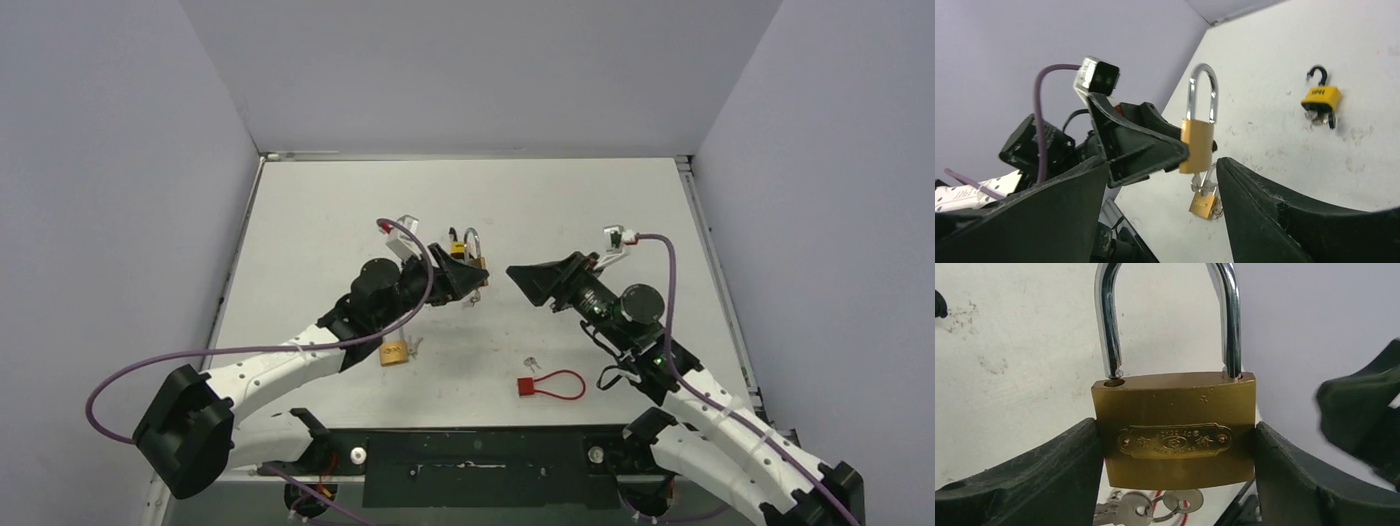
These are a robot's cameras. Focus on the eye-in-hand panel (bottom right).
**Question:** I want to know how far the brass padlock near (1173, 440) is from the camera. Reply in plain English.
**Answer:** The camera sees the brass padlock near (1173, 440) at a depth of 13.3 cm.

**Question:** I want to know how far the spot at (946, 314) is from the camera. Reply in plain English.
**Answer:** The camera sees the spot at (946, 314) at a depth of 26.2 cm.

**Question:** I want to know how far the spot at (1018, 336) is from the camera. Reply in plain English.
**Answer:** The camera sees the spot at (1018, 336) at a depth of 33.0 cm.

